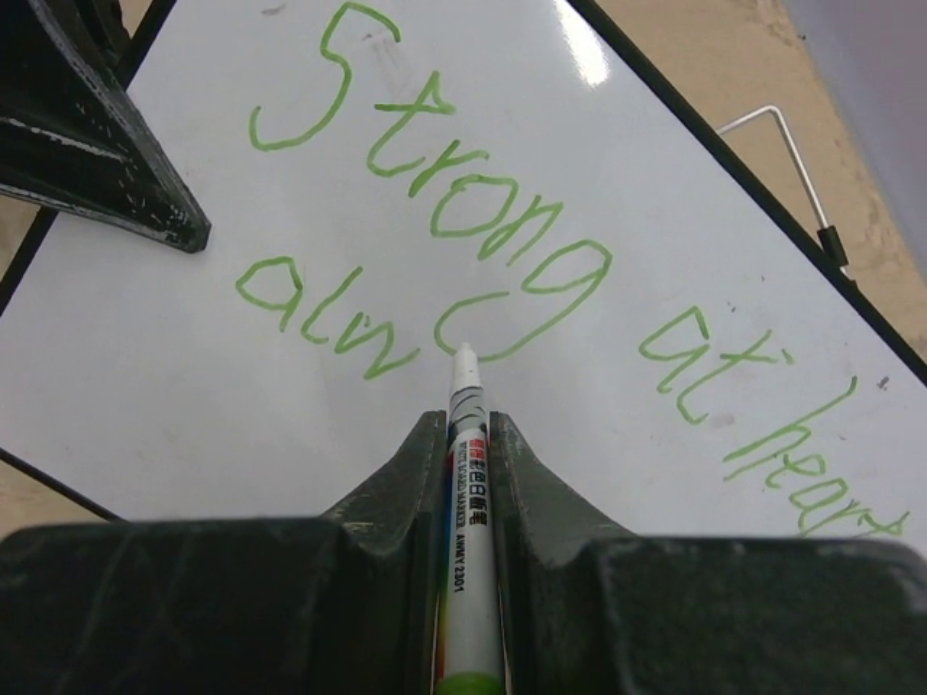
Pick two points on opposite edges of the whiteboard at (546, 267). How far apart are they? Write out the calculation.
True span ≈ 29.8 cm
Edges: (41, 246), (828, 279)
Apparent span = sqrt((828 - 41)^2 + (279 - 246)^2) = 788 px
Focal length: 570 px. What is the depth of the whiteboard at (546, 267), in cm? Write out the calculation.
Depth = focal length * true span / apparent span = 570 * 29.8 / 788 = 21.6 cm
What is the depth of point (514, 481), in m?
0.097
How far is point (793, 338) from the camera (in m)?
0.221
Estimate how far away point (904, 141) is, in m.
0.509
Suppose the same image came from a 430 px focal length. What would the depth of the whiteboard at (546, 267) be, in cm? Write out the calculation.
Depth = focal length * true span / apparent span = 430 * 29.8 / 788 = 16.3 cm
